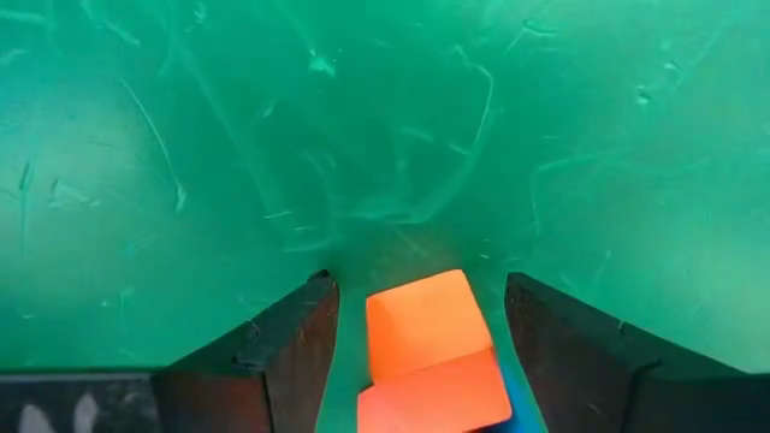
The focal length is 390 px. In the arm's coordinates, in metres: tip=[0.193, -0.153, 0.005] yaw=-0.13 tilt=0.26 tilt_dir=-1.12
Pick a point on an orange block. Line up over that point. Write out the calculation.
Orange block: pixel (421, 324)
Going straight down, the gripper lands at: (424, 287)
Error right in the image ≈ -0.004 m
Error up in the image ≈ -0.003 m
Image right, in the arm's axes = (cos(yaw), sin(yaw)) = (cos(-0.13), sin(-0.13)) = (0.992, -0.130)
Image up, in the arm's axes = (-sin(yaw), cos(yaw)) = (0.130, 0.992)
Move = error right × image right + error up × image up = -0.004 × (0.992, -0.130) + (-0.003) × (0.130, 0.992) = (-0.004, -0.002) m
Goal = tip + move = (0.193, -0.153) + (-0.004, -0.002) = (0.189, -0.155) m
Length of the move = √((-0.004)² + (-0.002)²) = 0.004 m
Lined up to begin with (within 0.02 m)? 0.004 < 0.02, so yes
